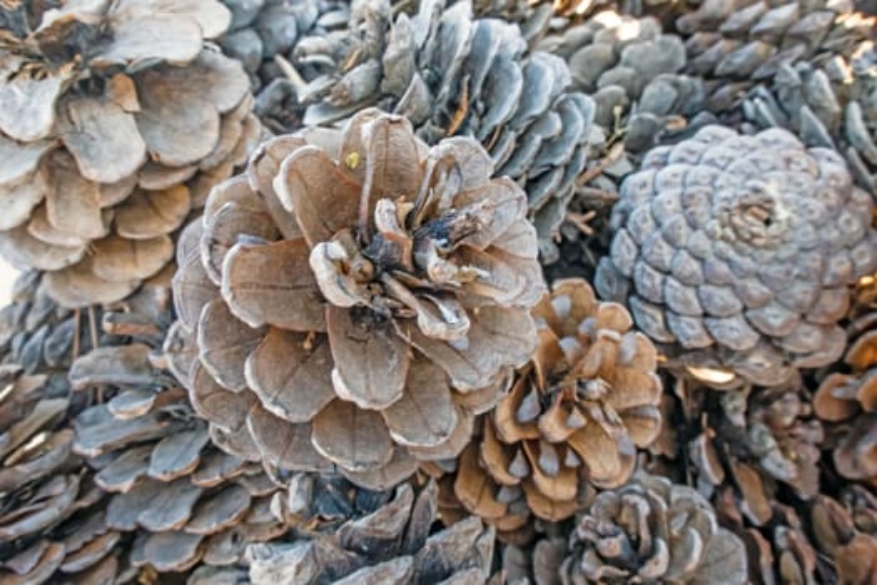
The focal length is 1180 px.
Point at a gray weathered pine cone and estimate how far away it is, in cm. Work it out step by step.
Position in the image: (167, 465)
Edge pixels: (91, 351), (234, 569)
Size in the image = sqrt((234 - 91)**2 + (569 - 351)**2) = 261 px
Physical size ~ 6.5 cm
Depth = focal length * physical size / size in the image = 1180 * 6.5 / 261 = 29.4 cm
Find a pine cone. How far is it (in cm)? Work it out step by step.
Position in the image: (358, 301)
Edge pixels: (214, 428), (508, 181)
Size in the image = sqrt((508 - 214)**2 + (428 - 181)**2) = 384 px
Physical size ~ 8.1 cm
Depth = focal length * physical size / size in the image = 1180 * 8.1 / 384 = 24.9 cm
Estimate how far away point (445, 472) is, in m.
0.300
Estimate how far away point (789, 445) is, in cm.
32.2
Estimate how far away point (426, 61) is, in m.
0.303
